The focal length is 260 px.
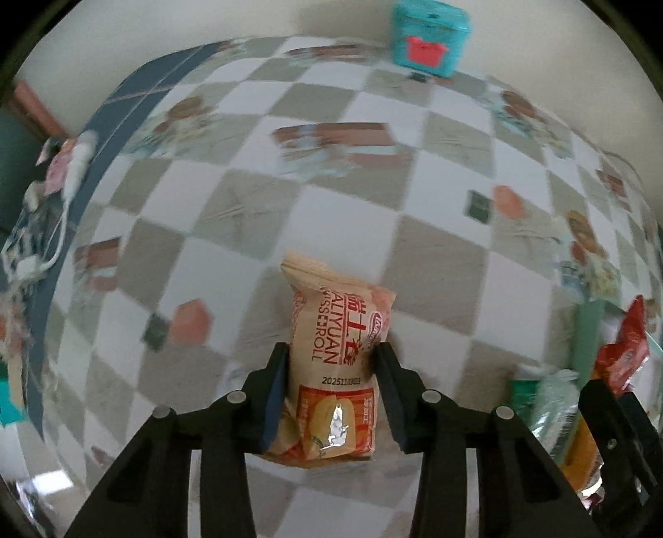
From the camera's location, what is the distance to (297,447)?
86 mm

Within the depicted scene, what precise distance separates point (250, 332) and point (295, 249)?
0.187ft

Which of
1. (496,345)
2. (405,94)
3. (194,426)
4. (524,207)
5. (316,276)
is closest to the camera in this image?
(194,426)

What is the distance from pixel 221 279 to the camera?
0.493 feet

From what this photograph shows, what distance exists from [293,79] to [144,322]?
261 mm

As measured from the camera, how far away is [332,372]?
9.3 centimetres

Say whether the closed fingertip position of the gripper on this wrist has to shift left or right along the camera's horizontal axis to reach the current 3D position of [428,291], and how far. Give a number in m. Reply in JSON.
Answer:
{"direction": "right", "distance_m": 0.058}

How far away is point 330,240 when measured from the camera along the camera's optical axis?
0.502ft

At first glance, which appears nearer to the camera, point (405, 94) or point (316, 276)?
point (316, 276)

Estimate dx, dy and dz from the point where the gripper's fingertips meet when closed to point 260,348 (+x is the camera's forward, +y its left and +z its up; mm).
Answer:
(9, 41, -2)

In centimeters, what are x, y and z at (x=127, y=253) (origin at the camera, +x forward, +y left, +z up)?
(15.9, 16.7, 2.5)

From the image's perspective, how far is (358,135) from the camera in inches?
6.77

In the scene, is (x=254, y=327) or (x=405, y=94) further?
(x=405, y=94)

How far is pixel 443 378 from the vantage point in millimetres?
131

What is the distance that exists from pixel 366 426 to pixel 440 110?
0.253 metres

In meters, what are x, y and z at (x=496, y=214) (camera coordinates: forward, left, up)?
(0.153, -0.121, 0.051)

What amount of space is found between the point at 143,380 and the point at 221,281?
9.7cm

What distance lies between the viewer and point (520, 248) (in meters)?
0.146

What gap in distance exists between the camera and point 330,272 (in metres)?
0.111

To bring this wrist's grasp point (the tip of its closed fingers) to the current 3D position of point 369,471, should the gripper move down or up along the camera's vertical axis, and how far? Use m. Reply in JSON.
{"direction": "down", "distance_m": 0.077}

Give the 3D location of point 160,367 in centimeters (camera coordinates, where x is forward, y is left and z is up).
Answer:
(13.8, 11.6, -5.6)

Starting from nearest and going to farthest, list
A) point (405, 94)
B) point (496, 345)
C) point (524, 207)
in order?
point (496, 345) → point (524, 207) → point (405, 94)

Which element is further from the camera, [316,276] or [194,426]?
[316,276]

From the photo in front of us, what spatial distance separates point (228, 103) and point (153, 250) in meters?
0.163

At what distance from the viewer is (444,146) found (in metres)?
0.168

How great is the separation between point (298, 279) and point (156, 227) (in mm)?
141

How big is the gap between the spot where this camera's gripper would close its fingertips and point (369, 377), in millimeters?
34
